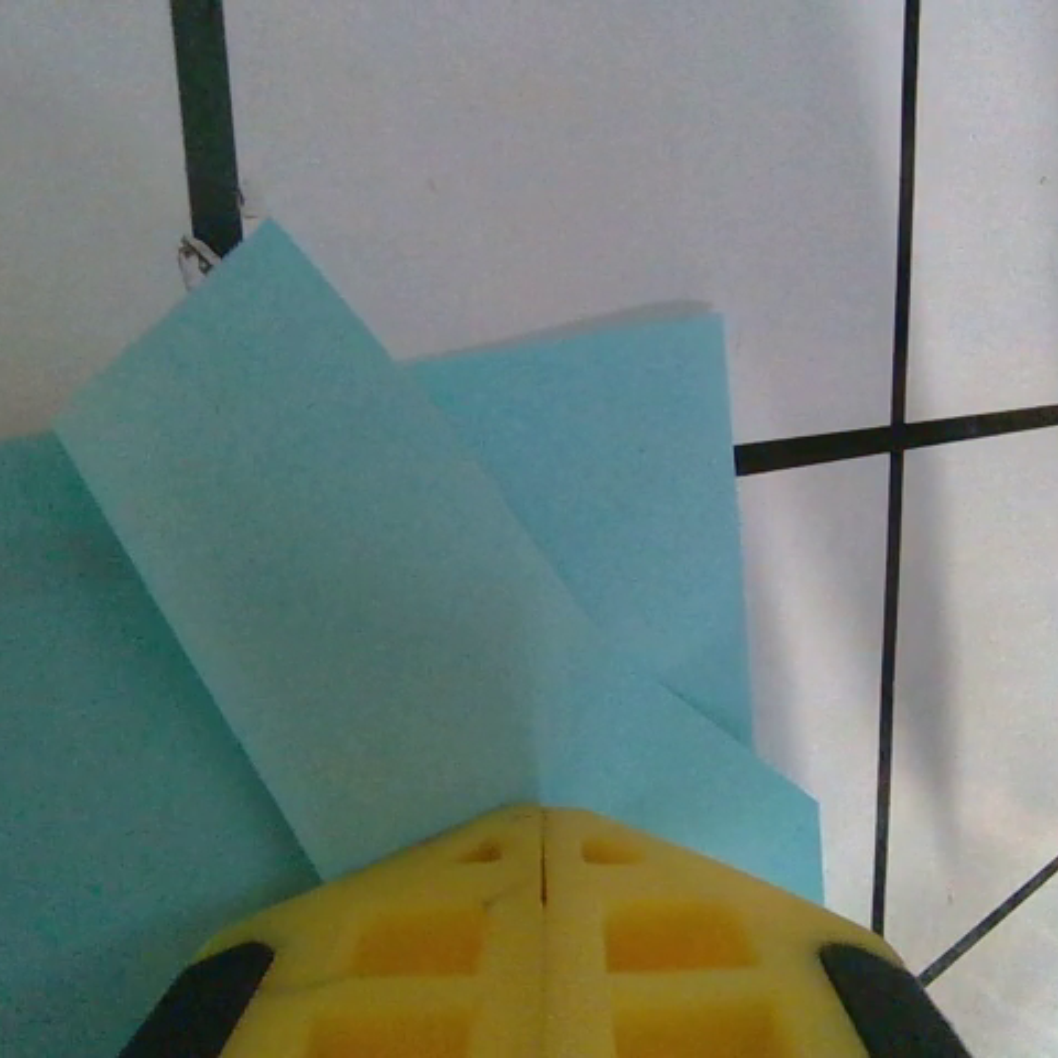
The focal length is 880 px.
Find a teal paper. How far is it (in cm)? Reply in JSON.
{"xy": [406, 673], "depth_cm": 7.9}
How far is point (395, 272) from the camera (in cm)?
7.7
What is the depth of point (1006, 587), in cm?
16.0
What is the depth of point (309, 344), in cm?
7.1
